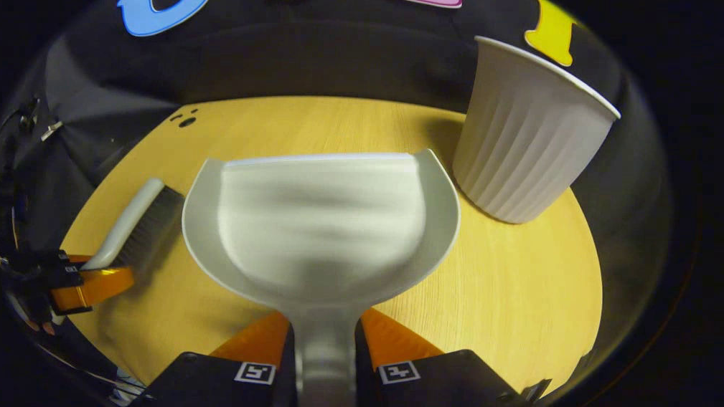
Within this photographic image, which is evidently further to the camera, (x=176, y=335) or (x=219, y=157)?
(x=219, y=157)

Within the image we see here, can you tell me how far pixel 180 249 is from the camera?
201 mm

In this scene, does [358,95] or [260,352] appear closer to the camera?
[260,352]

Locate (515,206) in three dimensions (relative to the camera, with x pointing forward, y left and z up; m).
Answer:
(0.232, -0.186, -0.004)

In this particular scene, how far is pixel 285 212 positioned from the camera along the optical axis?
0.597 feet

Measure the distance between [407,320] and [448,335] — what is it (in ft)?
0.15

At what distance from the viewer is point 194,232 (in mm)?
129

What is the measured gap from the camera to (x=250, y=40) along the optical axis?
0.32 meters

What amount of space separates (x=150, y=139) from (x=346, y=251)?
603mm

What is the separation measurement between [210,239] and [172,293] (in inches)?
4.76

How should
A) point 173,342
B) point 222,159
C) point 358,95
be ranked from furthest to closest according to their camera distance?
1. point 358,95
2. point 222,159
3. point 173,342

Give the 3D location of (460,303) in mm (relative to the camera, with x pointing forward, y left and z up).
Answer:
(196, -103, -111)

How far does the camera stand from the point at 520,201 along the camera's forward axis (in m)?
0.22

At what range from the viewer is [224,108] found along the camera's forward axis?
451mm

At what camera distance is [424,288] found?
8.11 inches

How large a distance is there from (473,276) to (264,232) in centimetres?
21.4

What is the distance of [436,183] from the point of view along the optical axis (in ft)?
0.61

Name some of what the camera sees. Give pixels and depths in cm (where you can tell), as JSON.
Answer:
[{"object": "round wooden desktop", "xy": [510, 279], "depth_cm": 21.3}, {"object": "broom", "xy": [133, 226]}, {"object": "bin", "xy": [528, 136]}, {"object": "white dustpan", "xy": [320, 222], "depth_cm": 18.2}]
